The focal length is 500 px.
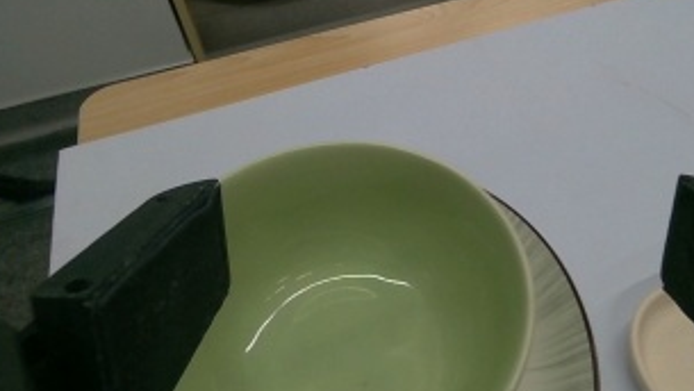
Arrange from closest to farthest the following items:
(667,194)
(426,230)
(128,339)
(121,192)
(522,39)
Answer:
(128,339), (426,230), (667,194), (121,192), (522,39)

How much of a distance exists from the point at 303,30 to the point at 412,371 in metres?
1.41

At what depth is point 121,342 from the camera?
0.219 feet

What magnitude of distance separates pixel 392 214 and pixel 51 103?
1336 mm

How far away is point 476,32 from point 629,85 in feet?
0.45

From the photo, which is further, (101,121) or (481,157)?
(101,121)

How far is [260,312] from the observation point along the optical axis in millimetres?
202

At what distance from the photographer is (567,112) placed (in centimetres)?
29.5

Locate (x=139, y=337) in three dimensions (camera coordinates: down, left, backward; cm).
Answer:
(1.9, 2.8, -7.1)

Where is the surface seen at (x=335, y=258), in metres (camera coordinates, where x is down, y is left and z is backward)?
(0.026, 0.004, -0.209)

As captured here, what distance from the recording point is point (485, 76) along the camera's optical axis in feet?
1.07

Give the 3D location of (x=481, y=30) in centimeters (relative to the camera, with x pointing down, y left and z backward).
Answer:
(-14.0, -11.4, -40.3)

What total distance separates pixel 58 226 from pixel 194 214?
0.23 m

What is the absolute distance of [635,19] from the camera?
1.176 feet

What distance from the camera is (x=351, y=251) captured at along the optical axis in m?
0.21

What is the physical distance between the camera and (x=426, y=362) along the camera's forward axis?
185 mm

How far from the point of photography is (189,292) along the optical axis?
3.27 inches

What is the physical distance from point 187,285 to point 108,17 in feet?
4.21

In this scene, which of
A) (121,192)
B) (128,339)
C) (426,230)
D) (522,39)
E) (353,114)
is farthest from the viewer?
(522,39)

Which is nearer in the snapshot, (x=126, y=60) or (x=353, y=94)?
(x=353, y=94)

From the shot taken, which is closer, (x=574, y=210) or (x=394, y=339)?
(x=394, y=339)

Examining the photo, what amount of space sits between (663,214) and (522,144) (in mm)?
83

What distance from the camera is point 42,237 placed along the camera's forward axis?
109.3 centimetres
